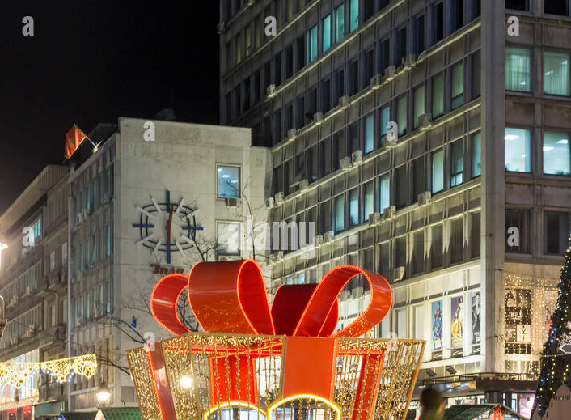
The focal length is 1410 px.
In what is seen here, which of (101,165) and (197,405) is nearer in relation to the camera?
(197,405)

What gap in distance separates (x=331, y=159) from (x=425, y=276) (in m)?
11.6

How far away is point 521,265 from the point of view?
47.0 meters

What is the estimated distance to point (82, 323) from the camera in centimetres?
7837

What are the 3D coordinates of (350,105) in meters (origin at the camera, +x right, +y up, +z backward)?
(2.72, 4.35, -59.04)

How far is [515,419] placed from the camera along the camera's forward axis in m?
39.1

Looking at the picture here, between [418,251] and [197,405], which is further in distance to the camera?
[418,251]

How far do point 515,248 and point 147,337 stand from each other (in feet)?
82.8

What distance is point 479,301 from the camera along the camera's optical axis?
4713cm

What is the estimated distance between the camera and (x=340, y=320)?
57.4m

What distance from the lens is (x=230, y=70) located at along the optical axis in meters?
76.8

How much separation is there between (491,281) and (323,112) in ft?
58.7

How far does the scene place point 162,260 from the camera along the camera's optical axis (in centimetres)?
6984

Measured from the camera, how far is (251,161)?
229 feet

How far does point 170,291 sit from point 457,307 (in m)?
24.6

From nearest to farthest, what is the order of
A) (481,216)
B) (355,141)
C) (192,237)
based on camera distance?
(481,216) → (355,141) → (192,237)

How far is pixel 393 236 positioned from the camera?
54335mm

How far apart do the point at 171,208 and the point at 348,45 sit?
596 inches

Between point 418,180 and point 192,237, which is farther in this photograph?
point 192,237

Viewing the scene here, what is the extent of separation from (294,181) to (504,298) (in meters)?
21.1

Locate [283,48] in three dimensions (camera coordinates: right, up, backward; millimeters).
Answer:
(-100, 7754, -67934)

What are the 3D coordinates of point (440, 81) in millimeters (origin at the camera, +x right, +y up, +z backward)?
(5595, 4639, -51139)

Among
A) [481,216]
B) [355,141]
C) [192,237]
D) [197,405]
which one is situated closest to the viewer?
[197,405]
